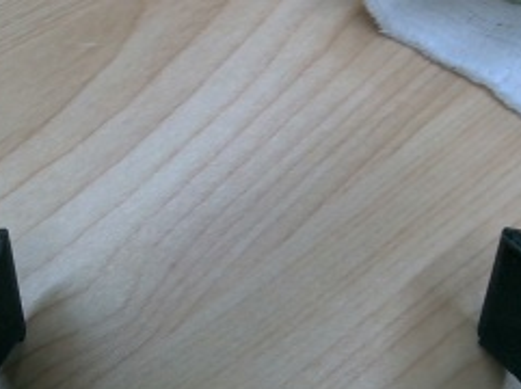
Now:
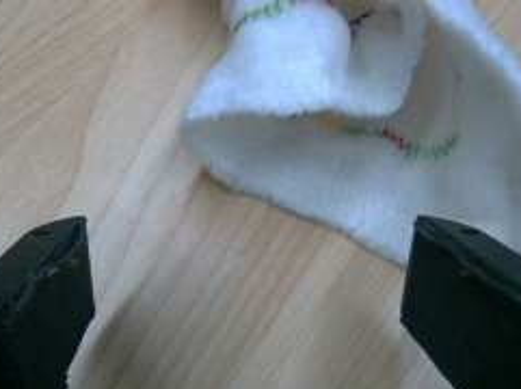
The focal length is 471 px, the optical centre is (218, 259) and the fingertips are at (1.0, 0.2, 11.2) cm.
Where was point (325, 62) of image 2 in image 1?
out of view
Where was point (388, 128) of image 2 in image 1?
out of view
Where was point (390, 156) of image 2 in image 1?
out of view
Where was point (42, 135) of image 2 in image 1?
out of view
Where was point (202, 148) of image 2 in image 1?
out of view
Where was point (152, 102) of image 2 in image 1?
out of view
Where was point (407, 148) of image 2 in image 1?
out of view
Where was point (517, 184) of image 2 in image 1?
out of view
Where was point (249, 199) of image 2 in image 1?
[395, 43]
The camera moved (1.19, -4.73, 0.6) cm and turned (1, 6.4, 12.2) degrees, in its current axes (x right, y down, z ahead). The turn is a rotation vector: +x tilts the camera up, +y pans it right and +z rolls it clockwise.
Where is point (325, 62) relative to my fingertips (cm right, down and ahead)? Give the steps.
In image 1: out of view, so can't triangulate
Depth: about 11.8 cm
Right of the camera = (x - centre x) * depth / focal length = (325 - 218) * 11.8 / 471 = 2.7 cm
Down from the camera = (y - centre y) * depth / focal length = (62 - 259) * 11.8 / 471 = -4.9 cm
Offset = (right, down, depth) - fingertips = (2.7, -4.9, 11.8) - (1.0, 0.2, 11.2) = (1.7, -5.1, 0.6) cm
Between the fingers? no
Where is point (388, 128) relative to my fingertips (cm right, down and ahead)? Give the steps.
In image 1: out of view, so can't triangulate
Depth: about 12.7 cm
Right of the camera = (x - centre x) * depth / focal length = (388 - 218) * 12.7 / 471 = 4.6 cm
Down from the camera = (y - centre y) * depth / focal length = (128 - 259) * 12.7 / 471 = -3.5 cm
Offset = (right, down, depth) - fingertips = (4.6, -3.5, 12.7) - (1.0, 0.2, 11.2) = (3.6, -3.7, 1.5) cm
Between the fingers? no
